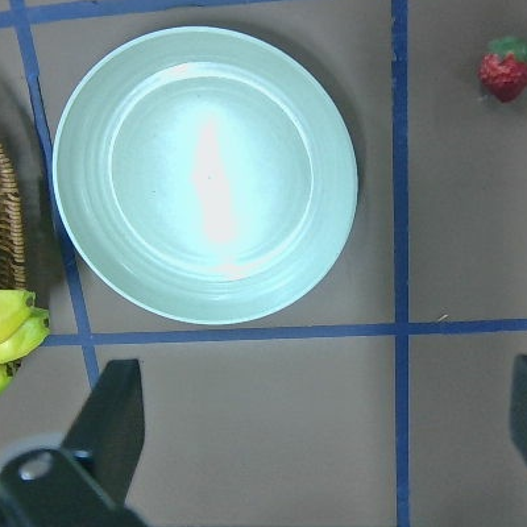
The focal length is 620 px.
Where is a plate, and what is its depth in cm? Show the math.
Pixel: (206, 162)
Opposite edges: (53, 175), (356, 175)
Size in the image = 356 - 53 = 303 px
True size ≈ 19.4 cm
Distance from the camera = focal length · true size / size in the image = 620 · 19.4 / 303 = 39.7 cm
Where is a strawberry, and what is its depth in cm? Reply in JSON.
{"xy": [506, 66], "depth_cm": 35.8}
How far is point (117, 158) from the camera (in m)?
0.41
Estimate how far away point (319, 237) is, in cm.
40.6
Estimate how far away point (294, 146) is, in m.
0.40
